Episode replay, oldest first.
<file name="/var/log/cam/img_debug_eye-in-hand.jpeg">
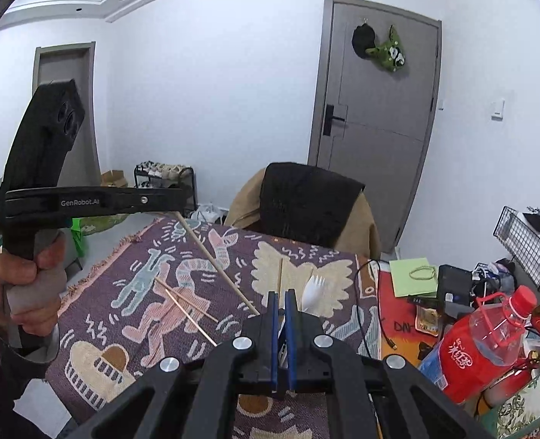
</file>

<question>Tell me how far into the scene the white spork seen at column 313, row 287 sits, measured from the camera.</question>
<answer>~274 millimetres</answer>
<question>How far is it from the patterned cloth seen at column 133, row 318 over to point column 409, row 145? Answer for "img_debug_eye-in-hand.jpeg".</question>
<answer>~1828 millimetres</answer>
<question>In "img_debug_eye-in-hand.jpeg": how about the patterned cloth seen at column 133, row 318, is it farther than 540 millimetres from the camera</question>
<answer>No</answer>
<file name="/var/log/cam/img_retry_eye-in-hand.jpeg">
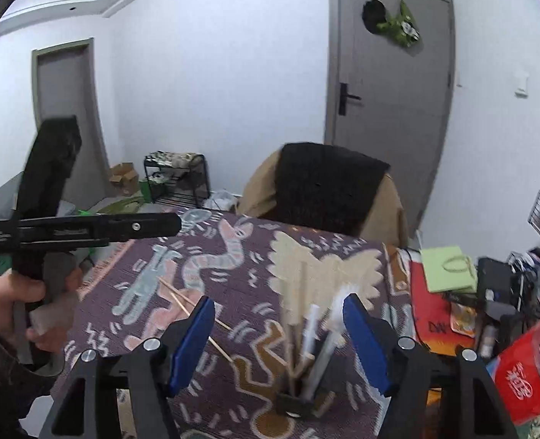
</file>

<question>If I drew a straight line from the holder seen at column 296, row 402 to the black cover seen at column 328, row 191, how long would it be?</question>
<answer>~518 millimetres</answer>
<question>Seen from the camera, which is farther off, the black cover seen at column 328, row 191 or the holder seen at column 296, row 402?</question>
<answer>The black cover</answer>
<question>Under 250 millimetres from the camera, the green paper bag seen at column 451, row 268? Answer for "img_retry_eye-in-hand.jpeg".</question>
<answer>No</answer>
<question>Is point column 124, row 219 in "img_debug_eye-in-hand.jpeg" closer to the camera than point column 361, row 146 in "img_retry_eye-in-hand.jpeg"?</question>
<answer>No</answer>
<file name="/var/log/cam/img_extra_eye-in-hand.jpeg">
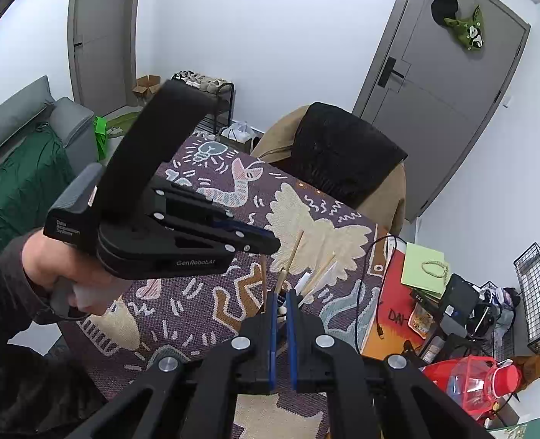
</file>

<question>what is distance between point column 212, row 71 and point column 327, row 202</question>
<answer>~1889 millimetres</answer>
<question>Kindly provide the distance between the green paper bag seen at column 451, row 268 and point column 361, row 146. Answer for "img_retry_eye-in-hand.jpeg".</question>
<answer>~1299 millimetres</answer>
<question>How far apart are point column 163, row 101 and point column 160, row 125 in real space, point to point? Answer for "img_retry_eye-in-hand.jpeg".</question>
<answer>~242 millimetres</answer>
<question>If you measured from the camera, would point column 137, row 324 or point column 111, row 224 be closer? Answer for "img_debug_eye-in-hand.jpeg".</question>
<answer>Point column 137, row 324</answer>
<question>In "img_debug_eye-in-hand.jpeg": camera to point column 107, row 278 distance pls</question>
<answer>~471 millimetres</answer>
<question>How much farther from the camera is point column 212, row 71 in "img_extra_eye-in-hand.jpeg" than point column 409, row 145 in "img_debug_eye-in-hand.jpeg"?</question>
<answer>343 millimetres</answer>
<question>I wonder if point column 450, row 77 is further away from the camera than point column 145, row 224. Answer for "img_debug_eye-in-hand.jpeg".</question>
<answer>No</answer>
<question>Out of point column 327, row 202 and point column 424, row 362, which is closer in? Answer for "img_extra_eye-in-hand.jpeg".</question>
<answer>Point column 424, row 362</answer>
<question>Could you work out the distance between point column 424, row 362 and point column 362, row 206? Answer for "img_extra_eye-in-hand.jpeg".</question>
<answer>~439 millimetres</answer>
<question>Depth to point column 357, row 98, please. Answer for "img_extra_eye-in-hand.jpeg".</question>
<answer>~1411 millimetres</answer>
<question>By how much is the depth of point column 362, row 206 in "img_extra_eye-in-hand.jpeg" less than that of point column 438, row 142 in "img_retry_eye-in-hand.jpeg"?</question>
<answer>667 millimetres</answer>
